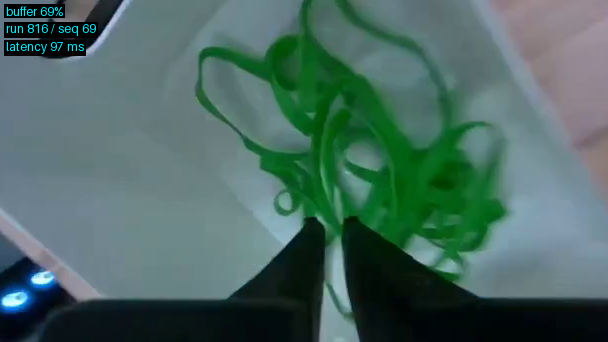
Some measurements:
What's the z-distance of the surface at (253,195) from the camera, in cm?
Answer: 16.7
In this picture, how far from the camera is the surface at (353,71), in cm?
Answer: 13.0
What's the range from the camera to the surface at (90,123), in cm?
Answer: 12.2
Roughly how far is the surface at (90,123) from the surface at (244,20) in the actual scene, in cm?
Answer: 7.2
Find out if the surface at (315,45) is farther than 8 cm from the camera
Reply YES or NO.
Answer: YES.
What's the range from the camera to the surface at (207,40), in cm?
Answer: 13.7
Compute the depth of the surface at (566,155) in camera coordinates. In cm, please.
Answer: 12.9
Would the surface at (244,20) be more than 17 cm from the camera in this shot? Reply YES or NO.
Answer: NO.
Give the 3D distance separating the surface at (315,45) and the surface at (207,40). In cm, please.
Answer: 4.7
